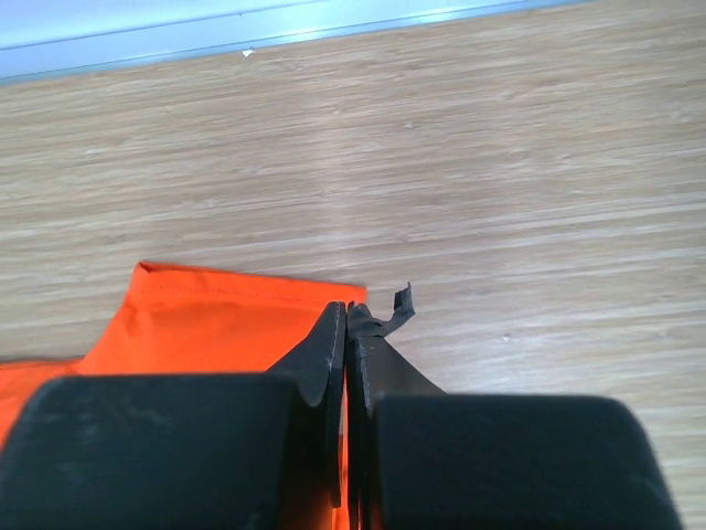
**Question:** The point at [356, 371] further away than the point at [316, 54]? (yes/no)
**Answer:** No

**Question:** How far from the point at [102, 368] is the point at [316, 54], in millimetres? A rough figure will do. Leave out the unit.
**Answer:** 250

**Question:** camera to the point at [463, 21] distance pls
Give it in millimetres. A rough figure will do. Leave out the unit.
**Answer:** 282

**Question:** Are the camera and the point at [102, 368] more than 160 millimetres apart? (yes/no)
**Answer:** Yes

**Question:** Is the gap between the camera and the point at [408, 127] smaller than 130 millimetres? (yes/no)
**Answer:** No

